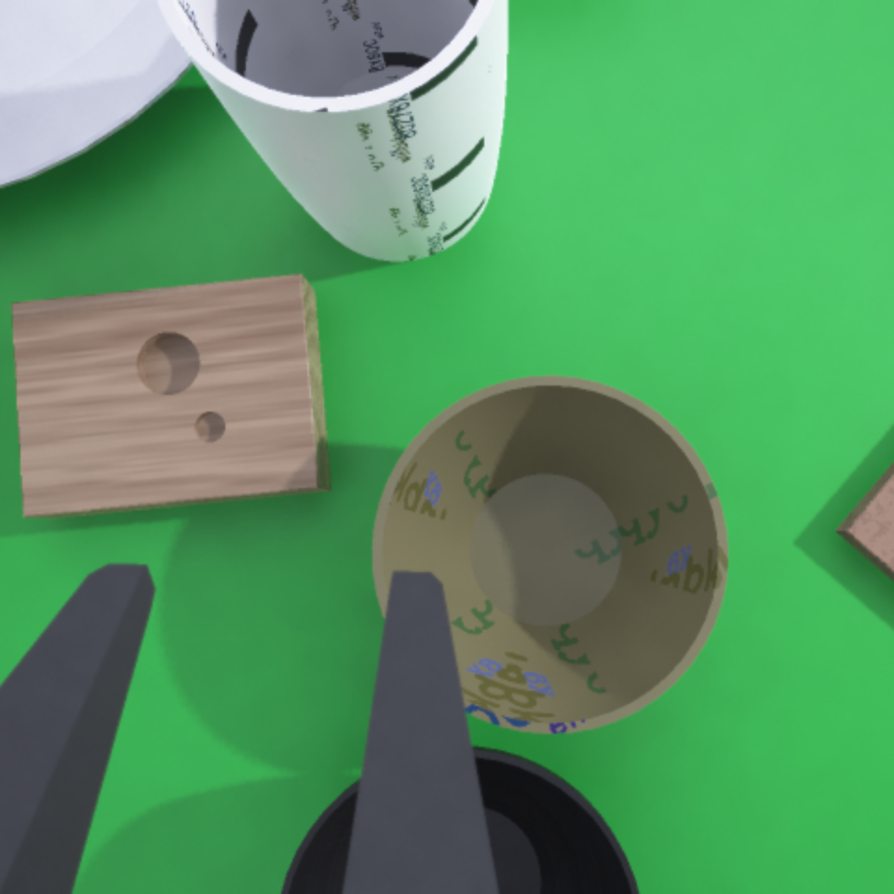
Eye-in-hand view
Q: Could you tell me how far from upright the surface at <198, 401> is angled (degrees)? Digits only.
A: 89
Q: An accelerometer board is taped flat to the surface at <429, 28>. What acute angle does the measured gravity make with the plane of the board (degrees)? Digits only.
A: 4
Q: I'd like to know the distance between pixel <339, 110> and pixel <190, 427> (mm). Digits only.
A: 131
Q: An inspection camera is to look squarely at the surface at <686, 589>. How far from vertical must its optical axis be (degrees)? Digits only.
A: 61
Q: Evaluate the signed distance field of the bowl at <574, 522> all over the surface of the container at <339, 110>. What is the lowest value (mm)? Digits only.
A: 49
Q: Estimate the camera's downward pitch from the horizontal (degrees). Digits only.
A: 84
